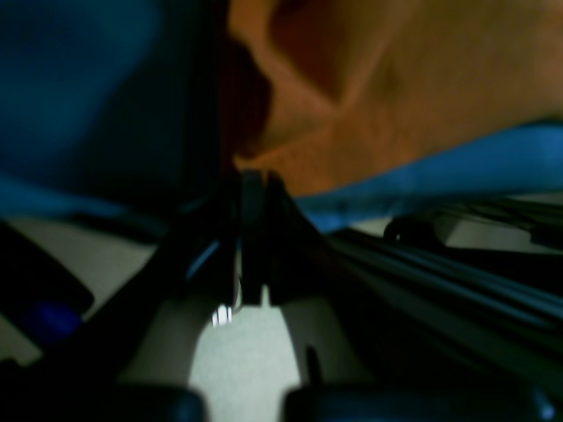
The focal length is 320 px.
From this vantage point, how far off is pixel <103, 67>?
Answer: About 10 centimetres
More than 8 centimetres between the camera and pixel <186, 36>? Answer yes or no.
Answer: Yes
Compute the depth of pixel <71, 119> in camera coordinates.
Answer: About 10 centimetres
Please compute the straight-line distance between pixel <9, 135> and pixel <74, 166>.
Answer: About 2 centimetres
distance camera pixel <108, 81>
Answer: About 10 centimetres
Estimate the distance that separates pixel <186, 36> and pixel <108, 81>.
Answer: About 3 centimetres
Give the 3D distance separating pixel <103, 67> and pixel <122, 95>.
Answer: About 1 centimetre
